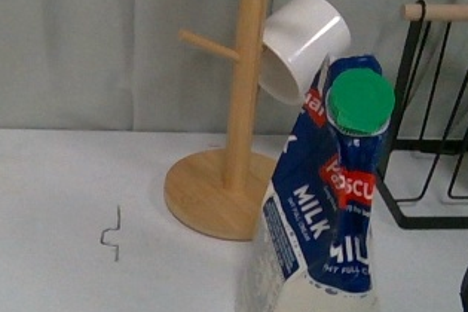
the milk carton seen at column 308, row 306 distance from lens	31.8 centimetres
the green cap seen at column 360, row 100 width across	3.1 centimetres
